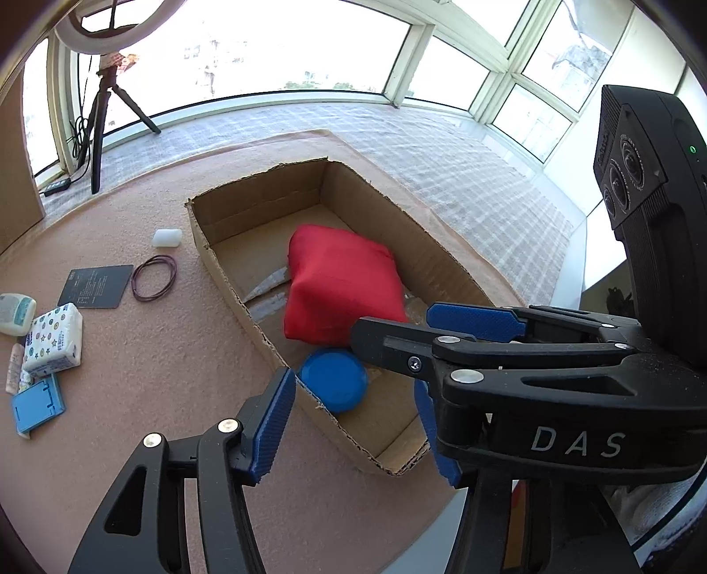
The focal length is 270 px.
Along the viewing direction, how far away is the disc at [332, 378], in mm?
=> 187 millimeters
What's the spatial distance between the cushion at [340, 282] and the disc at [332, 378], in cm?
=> 6.8 centimeters
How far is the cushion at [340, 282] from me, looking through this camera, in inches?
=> 7.7 inches
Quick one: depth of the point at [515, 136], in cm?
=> 106.9 centimeters
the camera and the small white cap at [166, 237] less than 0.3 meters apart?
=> yes
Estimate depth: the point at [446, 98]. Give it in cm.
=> 90.1 centimeters
